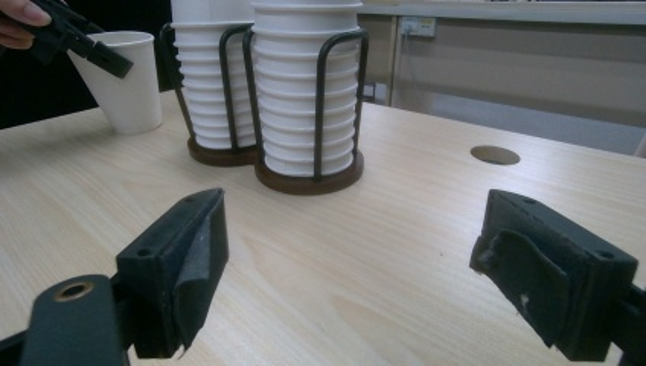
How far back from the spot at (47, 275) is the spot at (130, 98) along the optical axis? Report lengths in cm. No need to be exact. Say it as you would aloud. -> Eighteen centimetres
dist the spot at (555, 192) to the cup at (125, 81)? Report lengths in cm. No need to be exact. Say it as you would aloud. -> Forty-six centimetres
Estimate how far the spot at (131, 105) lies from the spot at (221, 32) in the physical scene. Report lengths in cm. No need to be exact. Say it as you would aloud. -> Nineteen centimetres
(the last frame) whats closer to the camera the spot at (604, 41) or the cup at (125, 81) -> The cup at (125, 81)
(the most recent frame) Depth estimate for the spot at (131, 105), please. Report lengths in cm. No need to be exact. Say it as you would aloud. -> Forty centimetres
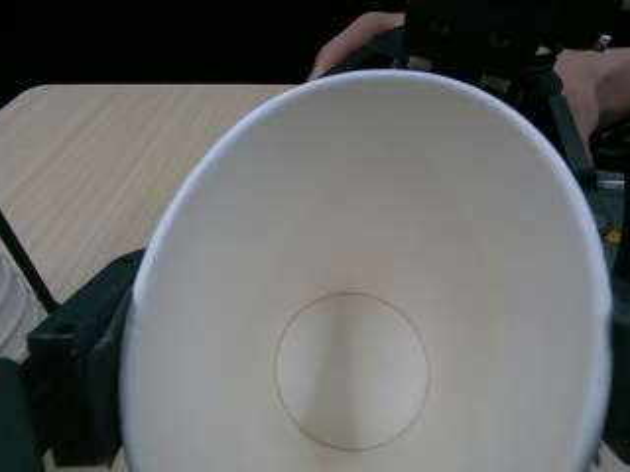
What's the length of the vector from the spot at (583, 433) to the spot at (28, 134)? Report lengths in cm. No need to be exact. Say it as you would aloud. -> Fifty-four centimetres
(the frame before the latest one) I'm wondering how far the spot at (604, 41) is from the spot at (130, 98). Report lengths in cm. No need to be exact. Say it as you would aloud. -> One hundred sixty-four centimetres
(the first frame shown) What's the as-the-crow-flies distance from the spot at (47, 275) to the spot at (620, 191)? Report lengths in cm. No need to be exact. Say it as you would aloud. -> Forty-four centimetres
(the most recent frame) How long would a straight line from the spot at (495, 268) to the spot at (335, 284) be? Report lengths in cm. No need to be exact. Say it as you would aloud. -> Five centimetres
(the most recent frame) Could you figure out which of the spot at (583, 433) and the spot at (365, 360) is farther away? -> The spot at (365, 360)
